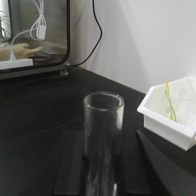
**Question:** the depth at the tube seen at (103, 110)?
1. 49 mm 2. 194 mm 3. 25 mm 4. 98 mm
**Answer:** 4

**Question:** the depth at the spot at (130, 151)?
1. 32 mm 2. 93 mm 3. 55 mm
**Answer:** 2

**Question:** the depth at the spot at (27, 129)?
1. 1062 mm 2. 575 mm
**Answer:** 2

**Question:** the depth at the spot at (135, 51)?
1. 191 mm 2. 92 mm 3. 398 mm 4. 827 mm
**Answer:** 4

